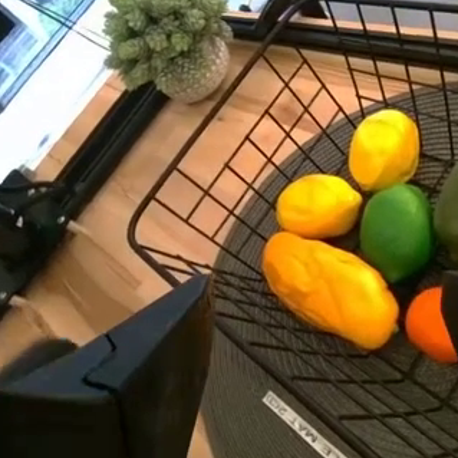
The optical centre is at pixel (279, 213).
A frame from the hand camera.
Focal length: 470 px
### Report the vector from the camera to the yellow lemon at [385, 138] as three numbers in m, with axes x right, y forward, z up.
[0.072, 0.344, 0.054]

